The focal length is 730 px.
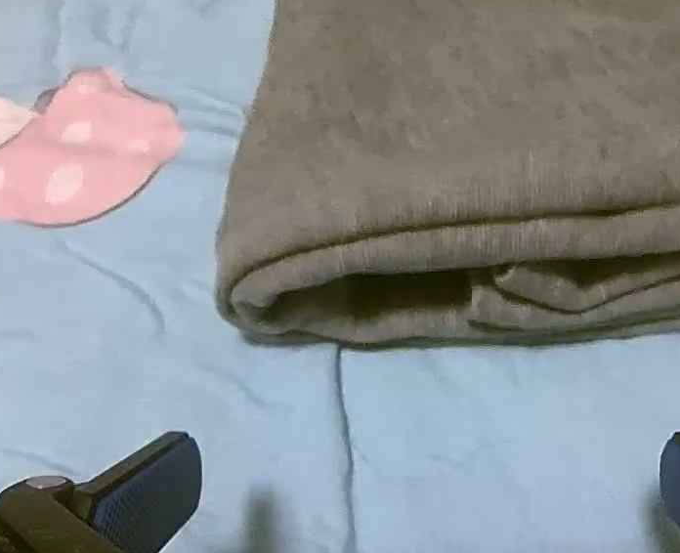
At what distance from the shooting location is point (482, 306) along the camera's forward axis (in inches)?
7.89

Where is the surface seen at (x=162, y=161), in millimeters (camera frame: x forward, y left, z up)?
(281, 70, 45)

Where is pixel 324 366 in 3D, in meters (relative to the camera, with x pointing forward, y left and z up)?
(0.219, 0.005, -0.027)

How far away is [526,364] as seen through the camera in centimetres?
21.1

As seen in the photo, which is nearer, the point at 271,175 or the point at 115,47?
the point at 271,175

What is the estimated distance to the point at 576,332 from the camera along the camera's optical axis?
21.2cm

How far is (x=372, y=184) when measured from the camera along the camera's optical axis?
0.646ft

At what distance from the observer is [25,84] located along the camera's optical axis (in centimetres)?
32.4

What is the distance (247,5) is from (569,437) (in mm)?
258

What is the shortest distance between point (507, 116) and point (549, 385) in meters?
0.09

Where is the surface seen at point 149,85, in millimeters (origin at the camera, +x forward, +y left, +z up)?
(311, 86, 84)

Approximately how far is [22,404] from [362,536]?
0.12m

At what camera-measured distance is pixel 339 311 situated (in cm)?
21.2

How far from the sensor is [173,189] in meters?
0.27

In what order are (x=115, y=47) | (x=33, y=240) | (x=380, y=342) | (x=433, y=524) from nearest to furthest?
(x=433, y=524), (x=380, y=342), (x=33, y=240), (x=115, y=47)

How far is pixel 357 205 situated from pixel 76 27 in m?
0.24

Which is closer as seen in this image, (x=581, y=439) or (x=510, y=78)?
(x=581, y=439)

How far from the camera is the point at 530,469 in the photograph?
0.628ft

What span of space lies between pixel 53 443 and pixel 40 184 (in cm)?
11.6

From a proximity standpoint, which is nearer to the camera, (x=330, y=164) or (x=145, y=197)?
(x=330, y=164)

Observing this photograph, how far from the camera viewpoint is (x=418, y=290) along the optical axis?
208mm

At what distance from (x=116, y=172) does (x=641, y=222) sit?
195 mm

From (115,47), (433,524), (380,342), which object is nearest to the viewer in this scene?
(433,524)
